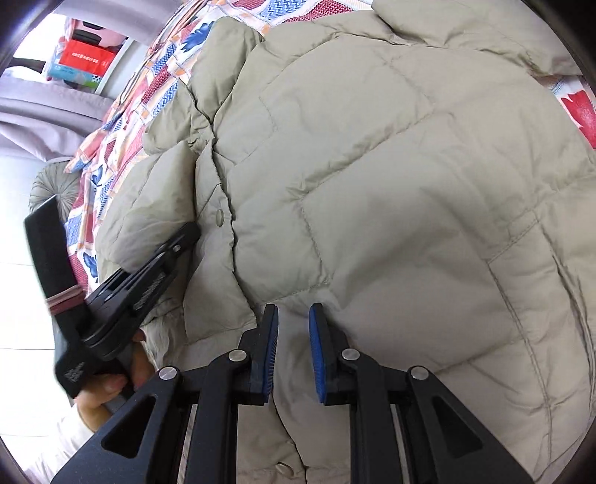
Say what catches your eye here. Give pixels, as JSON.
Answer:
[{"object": "round grey-green cushion", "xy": [48, 185]}]

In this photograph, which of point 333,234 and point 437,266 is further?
point 333,234

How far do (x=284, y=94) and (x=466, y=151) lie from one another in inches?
4.82

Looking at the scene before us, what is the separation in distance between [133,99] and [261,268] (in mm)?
707

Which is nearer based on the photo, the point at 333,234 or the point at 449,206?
the point at 449,206

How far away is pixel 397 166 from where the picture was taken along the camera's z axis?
0.09 m

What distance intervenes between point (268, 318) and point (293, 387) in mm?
56

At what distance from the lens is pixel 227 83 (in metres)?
0.18

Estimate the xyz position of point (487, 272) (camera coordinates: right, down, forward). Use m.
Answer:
(0.086, 0.008, 0.073)

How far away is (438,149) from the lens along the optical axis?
0.271 feet

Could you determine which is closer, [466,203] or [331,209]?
[466,203]

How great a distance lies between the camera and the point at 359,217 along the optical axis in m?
0.10

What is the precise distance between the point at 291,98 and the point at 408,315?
0.485 ft

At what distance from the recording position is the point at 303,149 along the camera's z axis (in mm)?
125

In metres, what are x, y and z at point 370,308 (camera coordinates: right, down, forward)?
(0.036, 0.025, 0.101)

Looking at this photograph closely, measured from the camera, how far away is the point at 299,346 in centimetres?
12.5

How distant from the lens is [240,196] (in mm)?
156

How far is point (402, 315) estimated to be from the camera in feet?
0.30
